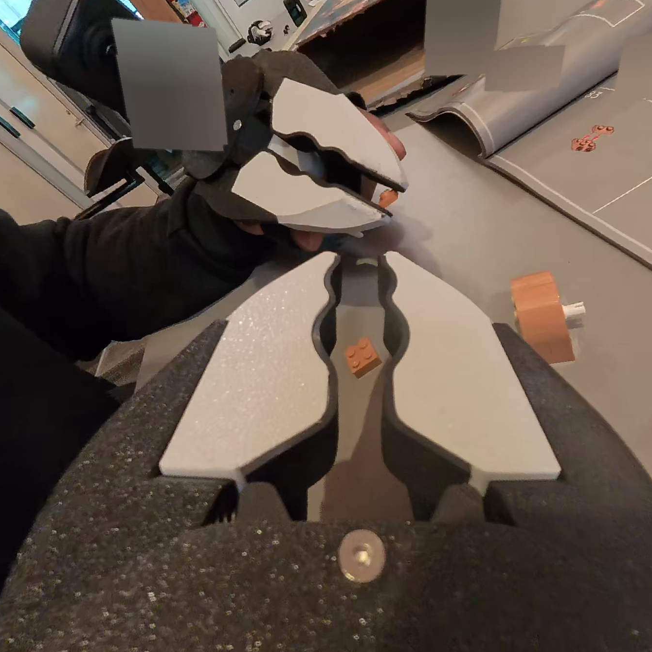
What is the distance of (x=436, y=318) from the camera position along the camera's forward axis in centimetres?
9.5

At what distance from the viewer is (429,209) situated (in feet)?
0.84

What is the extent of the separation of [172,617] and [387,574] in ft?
0.08

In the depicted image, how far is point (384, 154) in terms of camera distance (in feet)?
0.52

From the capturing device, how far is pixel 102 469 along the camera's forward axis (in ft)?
0.23

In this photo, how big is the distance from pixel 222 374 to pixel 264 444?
2.0 cm

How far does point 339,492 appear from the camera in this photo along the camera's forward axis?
0.593 ft

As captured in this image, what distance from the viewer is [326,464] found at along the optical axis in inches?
3.17

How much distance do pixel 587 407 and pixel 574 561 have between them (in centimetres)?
3.3

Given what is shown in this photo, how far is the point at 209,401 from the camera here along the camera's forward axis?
79 mm

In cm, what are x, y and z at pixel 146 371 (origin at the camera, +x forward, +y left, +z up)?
(34.1, 14.4, -3.3)

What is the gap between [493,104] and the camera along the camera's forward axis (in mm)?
226

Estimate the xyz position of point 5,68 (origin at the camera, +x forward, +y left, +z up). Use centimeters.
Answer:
(297.5, 238.1, 195.6)

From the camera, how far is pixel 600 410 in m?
0.14

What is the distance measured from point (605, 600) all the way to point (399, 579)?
0.02 meters

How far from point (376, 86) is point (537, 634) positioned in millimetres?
518

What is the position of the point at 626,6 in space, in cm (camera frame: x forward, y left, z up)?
(20.3, -18.4, 19.6)
